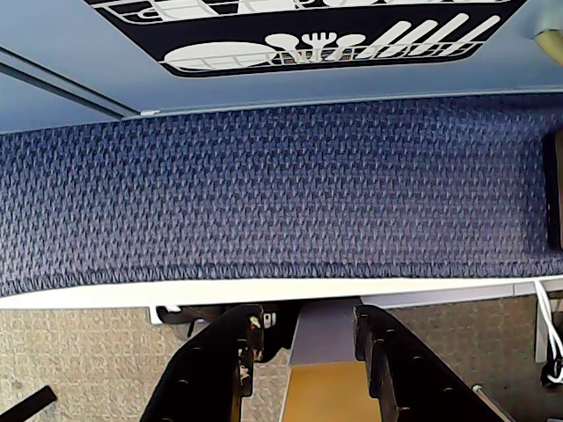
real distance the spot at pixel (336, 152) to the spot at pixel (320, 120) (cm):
2.0
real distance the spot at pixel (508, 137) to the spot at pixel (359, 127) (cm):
8.3
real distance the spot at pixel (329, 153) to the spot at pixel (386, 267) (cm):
7.2
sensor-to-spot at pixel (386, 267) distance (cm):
32.3
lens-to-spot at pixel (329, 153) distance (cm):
31.3
